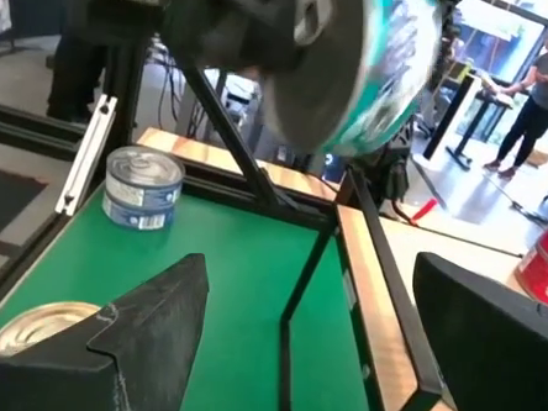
For the tin located at <364, 67> and pixel <370, 182>, which is farther from the camera? pixel <370, 182>
For pixel <126, 31> and pixel <286, 78>, which is farther from the camera? pixel <126, 31>
For pixel <353, 273> and pixel <332, 30>, which is farther from the camera? pixel <353, 273>
For pixel <51, 11> and pixel <399, 191>, which is farther from the camera? pixel <51, 11>
From pixel <370, 182>, how far is pixel <353, 273>? In centimeters, please. Digits only. 33.4
Any idea how far pixel <126, 31> is from the tin located at <364, 67>? In centimeters, please. Digits only. 14.5
